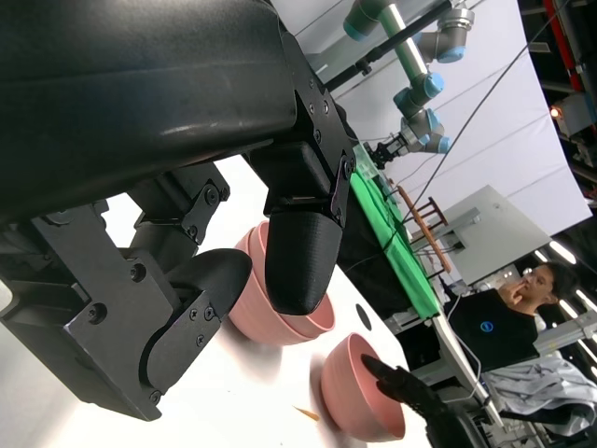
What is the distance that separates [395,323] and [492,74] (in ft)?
5.332

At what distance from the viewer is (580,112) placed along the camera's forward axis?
160.57 inches

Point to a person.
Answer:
(523, 309)

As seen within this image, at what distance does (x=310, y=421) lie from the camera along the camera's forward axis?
356 mm

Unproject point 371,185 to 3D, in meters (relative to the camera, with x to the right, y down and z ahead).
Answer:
(0.227, -0.130, 1.238)

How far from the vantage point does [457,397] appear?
1343 millimetres

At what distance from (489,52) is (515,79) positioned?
0.234 m

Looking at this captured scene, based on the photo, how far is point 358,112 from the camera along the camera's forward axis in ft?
6.282

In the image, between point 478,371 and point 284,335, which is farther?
point 478,371

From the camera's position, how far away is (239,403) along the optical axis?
283mm

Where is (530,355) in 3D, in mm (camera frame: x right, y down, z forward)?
(882, 510, 1425)

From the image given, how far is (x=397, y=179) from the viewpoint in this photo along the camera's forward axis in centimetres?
234.2

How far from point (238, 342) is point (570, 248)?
510.7cm

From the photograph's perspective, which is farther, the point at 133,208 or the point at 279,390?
the point at 279,390

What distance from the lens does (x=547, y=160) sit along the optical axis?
233.2 centimetres

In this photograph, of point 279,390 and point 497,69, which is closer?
point 279,390

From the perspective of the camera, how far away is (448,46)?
5.356ft

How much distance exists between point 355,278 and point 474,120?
158.5 centimetres
